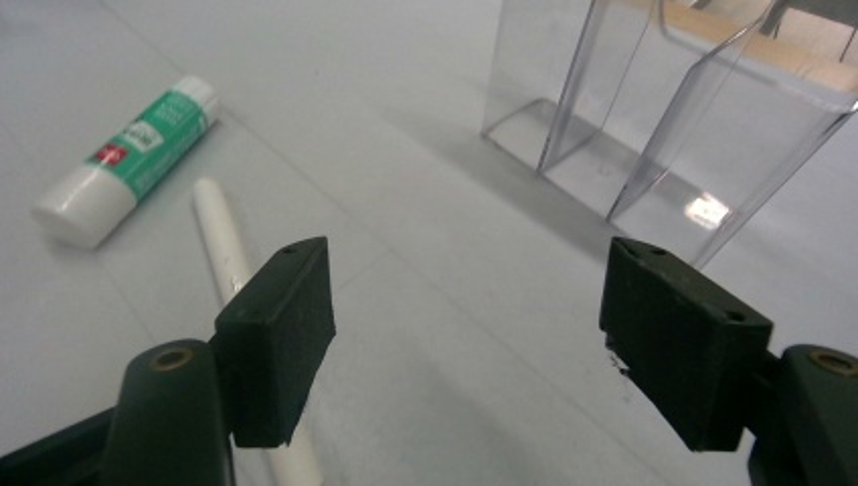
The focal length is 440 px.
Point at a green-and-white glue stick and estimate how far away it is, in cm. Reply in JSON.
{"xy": [130, 154], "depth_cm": 18.8}
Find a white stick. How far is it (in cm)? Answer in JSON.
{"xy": [229, 248], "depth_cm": 17.4}
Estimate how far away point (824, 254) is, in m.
0.203
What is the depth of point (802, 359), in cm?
6.4
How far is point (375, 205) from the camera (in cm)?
20.7
